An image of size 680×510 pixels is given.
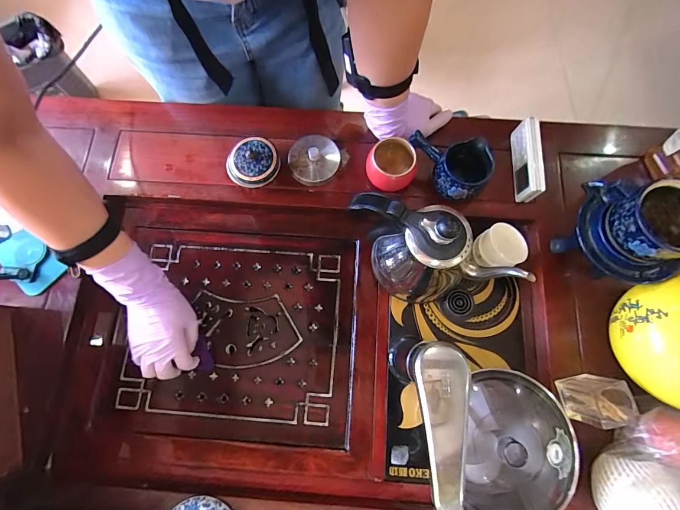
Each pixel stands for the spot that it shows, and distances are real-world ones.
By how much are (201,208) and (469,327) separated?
46.8 centimetres

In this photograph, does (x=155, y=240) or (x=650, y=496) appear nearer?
(x=650, y=496)

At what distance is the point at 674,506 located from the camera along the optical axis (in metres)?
0.363

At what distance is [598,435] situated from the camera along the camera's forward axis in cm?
46.7

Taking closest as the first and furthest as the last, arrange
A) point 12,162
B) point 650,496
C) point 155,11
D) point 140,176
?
point 12,162 → point 650,496 → point 155,11 → point 140,176

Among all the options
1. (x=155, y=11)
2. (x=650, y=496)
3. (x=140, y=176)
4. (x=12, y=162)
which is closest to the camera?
(x=12, y=162)

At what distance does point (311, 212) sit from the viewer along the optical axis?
53.9cm

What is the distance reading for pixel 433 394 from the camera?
322 millimetres

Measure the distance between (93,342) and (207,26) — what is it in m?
0.488

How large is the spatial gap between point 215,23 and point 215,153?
0.593 ft

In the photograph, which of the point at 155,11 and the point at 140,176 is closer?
the point at 155,11

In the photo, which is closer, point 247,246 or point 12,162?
point 12,162

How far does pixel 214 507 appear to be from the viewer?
413 mm

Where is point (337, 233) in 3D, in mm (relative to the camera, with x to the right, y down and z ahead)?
(-4, -35, 533)

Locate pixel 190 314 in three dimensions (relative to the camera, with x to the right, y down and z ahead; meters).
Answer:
(-0.213, 0.086, 0.471)

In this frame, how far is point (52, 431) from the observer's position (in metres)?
0.462

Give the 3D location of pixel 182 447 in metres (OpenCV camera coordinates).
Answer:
(-0.223, 0.273, 0.471)

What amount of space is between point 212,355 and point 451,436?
0.348 metres

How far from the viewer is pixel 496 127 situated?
0.539m

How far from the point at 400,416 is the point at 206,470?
0.915 feet

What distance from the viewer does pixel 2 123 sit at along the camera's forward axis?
0.897ft

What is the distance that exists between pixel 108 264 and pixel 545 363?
58.2cm

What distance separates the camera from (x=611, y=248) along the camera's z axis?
1.296 feet
